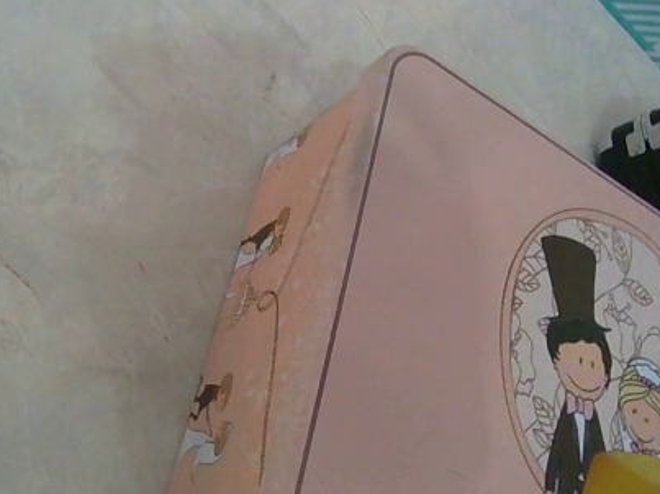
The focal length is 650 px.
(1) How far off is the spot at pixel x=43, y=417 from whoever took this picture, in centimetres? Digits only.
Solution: 20.1
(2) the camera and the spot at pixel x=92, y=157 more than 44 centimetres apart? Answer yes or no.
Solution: No.
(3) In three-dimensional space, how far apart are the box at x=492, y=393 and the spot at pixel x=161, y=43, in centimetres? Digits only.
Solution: 18.6
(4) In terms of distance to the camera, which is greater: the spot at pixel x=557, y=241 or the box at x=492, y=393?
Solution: spot at pixel x=557, y=241
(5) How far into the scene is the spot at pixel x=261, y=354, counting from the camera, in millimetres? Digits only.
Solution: 190
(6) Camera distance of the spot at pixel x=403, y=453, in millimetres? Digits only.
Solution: 172
